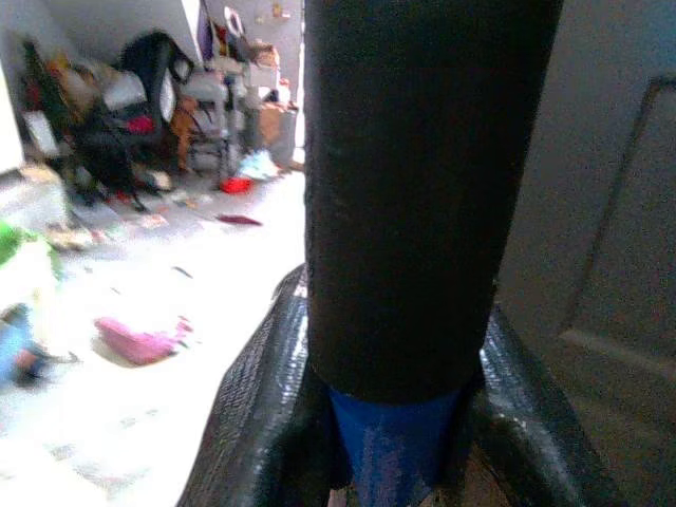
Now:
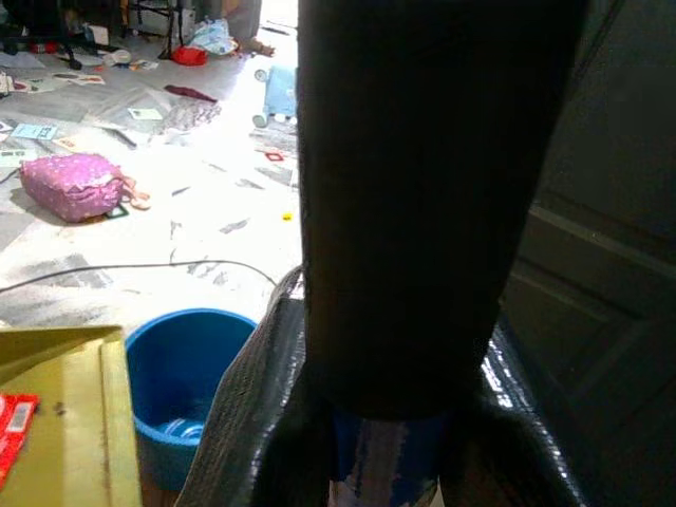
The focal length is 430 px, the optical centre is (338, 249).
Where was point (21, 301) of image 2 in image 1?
[96, 453]
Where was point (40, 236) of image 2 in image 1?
[115, 379]
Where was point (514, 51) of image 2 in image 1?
on the gripper
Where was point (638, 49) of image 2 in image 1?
[651, 199]
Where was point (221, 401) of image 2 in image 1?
on the gripper
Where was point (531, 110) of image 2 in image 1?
on the gripper
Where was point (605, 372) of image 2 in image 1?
out of view
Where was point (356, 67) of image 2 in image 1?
on the gripper
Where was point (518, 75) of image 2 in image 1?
on the gripper
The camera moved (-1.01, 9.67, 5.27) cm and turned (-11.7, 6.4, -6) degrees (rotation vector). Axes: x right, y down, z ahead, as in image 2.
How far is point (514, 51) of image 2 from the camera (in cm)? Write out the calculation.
Same point in image 1: it moves with the camera, so can't triangulate
Estimated depth: about 6.2 cm
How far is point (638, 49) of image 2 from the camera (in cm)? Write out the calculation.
Same point in image 1: (651, 199)
Lens distortion: small
With the camera's turn undone = (651, 199) rotated by (11.7, -6.4, 6) degrees = (600, 144)
Parallax in y = 144 - 49 = 95 px
Pixels from centre = 144 - 249 = -105 px
Depth = (focal length * move down - pixels from centre * move ahead) / parallax = (430 * 9.67 - (-105) * 5.27) / 95 = (4158.1 - (-553.35)) / 95 = 4711.45 / 95 = 49.6 cm
